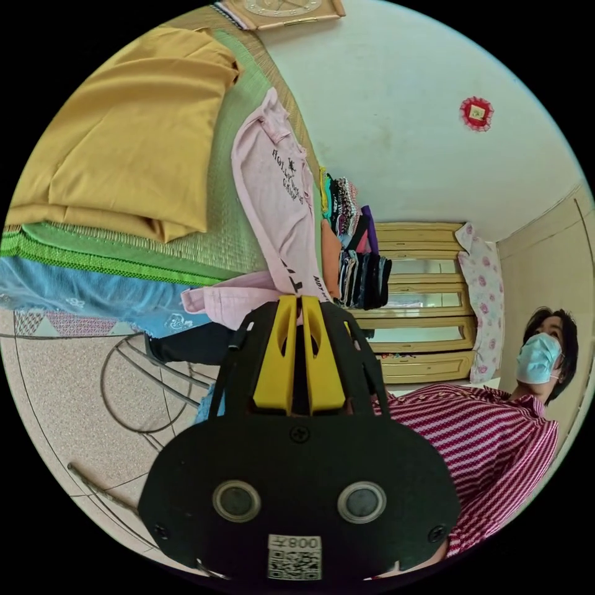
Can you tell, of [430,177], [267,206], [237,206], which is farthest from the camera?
[430,177]

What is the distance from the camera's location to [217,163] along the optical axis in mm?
177

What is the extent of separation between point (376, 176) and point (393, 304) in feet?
3.63

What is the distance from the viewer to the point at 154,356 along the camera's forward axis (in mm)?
363

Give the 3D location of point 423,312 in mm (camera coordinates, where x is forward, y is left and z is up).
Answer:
(1398, -1165, -82)

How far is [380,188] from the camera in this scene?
105.9 centimetres

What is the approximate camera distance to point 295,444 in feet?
0.14

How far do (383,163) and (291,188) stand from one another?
837 millimetres

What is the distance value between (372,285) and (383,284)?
0.254ft

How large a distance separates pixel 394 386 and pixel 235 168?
1873 mm

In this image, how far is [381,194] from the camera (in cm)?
112.6

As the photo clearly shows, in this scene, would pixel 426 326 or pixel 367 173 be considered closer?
pixel 367 173

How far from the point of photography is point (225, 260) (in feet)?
0.66

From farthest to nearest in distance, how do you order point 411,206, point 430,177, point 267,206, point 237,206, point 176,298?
point 411,206 → point 430,177 → point 267,206 → point 237,206 → point 176,298

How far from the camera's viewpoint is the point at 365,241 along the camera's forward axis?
49.87 inches

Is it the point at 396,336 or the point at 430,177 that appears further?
the point at 396,336

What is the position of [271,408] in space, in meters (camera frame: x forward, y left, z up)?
(0.061, 0.011, -0.041)

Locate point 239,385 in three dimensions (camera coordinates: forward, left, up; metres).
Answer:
(0.066, 0.025, -0.034)

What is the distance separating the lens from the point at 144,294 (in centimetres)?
11.9

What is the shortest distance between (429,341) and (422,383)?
1.503ft

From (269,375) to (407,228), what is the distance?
1.91 metres

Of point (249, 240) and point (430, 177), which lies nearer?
point (249, 240)

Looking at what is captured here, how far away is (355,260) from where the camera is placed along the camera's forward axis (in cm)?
113.3
